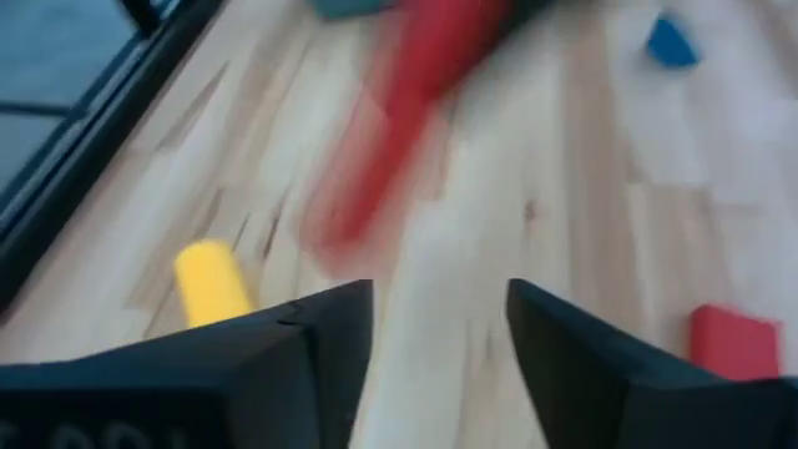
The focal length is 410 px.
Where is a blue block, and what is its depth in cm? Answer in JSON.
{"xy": [671, 50], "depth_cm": 28.9}
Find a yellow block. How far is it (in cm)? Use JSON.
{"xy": [217, 301], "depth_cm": 19.9}
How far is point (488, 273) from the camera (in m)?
0.22
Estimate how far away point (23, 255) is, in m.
0.25
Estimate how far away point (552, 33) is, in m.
0.32
